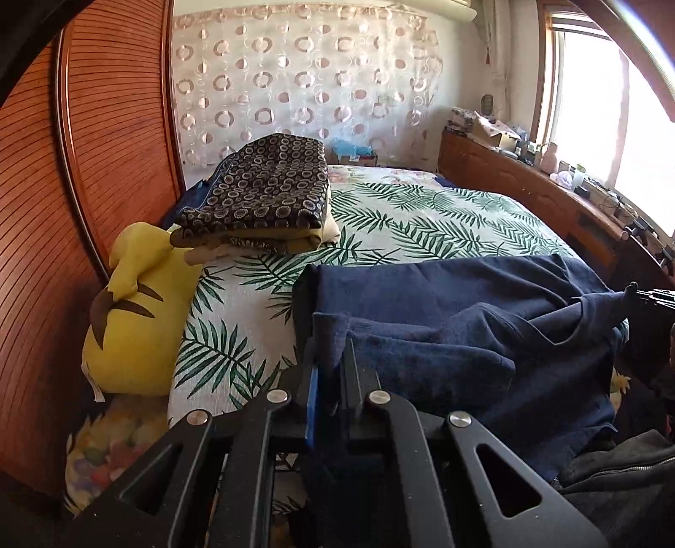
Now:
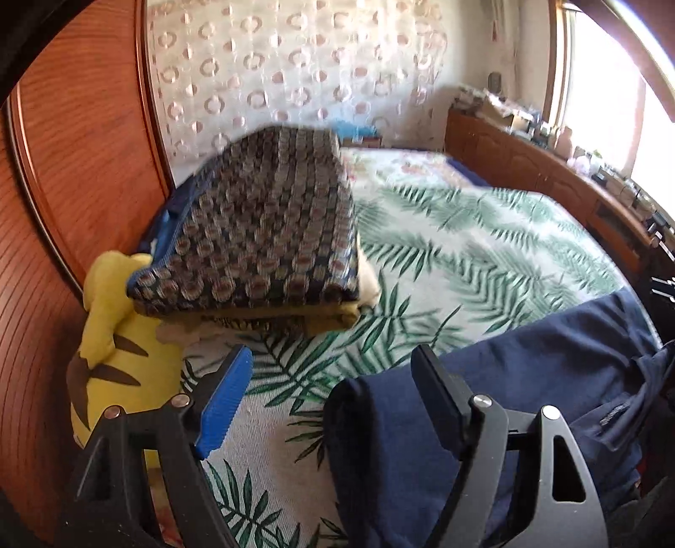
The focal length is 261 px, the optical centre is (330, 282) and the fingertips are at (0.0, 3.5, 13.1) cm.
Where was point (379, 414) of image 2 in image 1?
[325, 280]
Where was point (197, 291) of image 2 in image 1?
[224, 214]
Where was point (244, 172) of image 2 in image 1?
[254, 164]
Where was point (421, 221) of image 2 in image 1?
[382, 202]
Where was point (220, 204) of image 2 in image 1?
[238, 180]
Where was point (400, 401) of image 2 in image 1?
[344, 275]
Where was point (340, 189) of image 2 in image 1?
[319, 174]
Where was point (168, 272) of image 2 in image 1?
[203, 211]
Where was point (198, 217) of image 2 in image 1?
[223, 186]
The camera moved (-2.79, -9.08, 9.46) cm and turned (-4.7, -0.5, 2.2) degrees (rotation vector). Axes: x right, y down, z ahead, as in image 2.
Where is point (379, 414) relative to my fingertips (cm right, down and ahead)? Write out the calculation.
Match in image 1: (325, 280)
Lens distortion: too large to triangulate
Depth by eye: about 12.9 cm
Right of the camera: about 2.7 cm
Down from the camera: about 7.3 cm
From the fingertips = (right, down, depth) - fingertips = (2.7, 7.3, 12.9) - (0.0, 3.5, 13.1) = (2.7, 3.8, -0.2) cm
Is that point where the fingertips would close? no
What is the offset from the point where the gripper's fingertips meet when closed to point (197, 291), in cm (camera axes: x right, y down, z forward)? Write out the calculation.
Match in image 1: (224, 214)
Lens distortion: too large to triangulate
Depth by eye: about 14.4 cm
Right of the camera: about -8.1 cm
Down from the camera: about 0.5 cm
From the fingertips = (right, down, depth) - fingertips = (-8.1, 0.5, 14.4) - (0.0, 3.5, 13.1) = (-8.1, -3.0, 1.3) cm
Is that point where the fingertips would close? no
